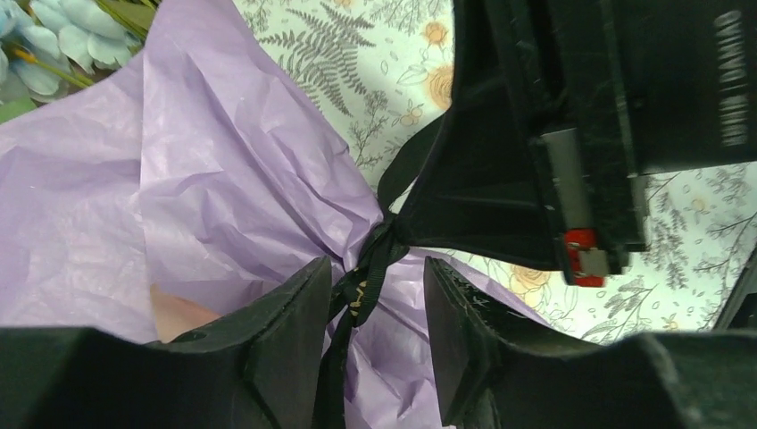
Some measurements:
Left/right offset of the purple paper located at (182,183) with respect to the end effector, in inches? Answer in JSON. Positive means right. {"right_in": -4.1}
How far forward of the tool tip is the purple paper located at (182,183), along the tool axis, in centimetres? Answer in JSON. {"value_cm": 6.5}
